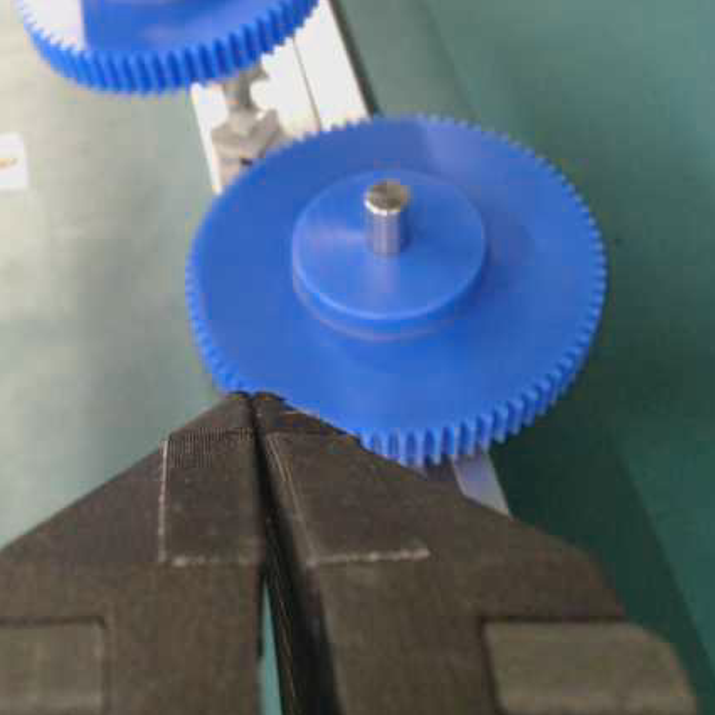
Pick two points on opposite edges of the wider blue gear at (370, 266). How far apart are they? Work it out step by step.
Real size: about 11.9 cm
Opposite edges: (215, 202), (584, 355)
Size in the image = sqrt((584 - 215)^2 + (355 - 202)^2) = 399 px
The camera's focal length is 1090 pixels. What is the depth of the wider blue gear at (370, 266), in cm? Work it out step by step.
Depth = focal length * real size / size in the image = 1090 * 11.9 / 399 = 32.5 cm
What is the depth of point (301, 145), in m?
0.35
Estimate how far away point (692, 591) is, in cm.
30.2
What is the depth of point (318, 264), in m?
0.31
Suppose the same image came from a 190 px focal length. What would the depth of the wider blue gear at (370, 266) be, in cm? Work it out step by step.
Depth = focal length * real size / size in the image = 190 * 11.9 / 399 = 5.7 cm
